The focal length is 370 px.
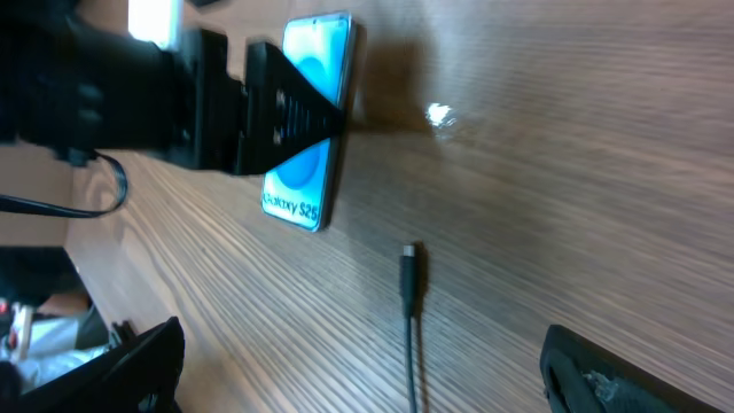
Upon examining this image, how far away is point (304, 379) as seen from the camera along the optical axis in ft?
0.879

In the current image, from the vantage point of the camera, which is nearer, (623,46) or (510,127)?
(623,46)

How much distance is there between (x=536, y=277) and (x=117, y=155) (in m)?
0.606

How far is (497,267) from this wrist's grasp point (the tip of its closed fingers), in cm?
10.6

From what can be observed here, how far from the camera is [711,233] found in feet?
0.425

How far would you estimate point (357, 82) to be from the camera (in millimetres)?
241

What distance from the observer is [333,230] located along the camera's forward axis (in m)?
0.252

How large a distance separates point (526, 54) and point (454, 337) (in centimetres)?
14.3

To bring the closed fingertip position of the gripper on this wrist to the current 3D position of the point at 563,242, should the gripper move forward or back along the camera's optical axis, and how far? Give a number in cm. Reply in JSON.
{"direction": "forward", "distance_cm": 6.5}

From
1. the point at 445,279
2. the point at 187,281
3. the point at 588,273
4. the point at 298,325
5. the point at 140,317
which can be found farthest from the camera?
the point at 140,317

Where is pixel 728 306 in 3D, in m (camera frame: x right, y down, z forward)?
(0.125, 0.035, 0.126)

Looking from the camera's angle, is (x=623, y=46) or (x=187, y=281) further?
(x=187, y=281)

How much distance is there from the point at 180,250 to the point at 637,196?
408 mm

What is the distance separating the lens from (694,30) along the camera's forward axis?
13.4 cm

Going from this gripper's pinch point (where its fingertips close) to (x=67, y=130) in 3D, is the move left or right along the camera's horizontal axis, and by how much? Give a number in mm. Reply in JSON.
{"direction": "left", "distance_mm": 121}

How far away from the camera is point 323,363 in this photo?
0.255 metres

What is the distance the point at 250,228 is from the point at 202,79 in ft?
0.572

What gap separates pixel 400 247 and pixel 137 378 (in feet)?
0.512

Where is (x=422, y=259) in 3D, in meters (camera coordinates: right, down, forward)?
(0.033, 0.030, 0.206)

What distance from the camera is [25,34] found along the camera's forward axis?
136mm

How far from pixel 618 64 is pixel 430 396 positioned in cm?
18.1

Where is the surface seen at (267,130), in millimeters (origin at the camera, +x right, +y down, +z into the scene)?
(-47, -37, 183)

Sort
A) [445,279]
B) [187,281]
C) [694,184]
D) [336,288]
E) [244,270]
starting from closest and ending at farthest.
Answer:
[694,184] < [445,279] < [336,288] < [244,270] < [187,281]

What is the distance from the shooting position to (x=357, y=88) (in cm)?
24.1

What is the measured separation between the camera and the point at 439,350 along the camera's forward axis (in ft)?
0.647

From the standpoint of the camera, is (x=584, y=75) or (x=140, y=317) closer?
(x=584, y=75)

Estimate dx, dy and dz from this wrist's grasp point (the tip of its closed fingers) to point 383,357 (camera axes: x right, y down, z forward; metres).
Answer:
(0.012, 0.056, 0.127)
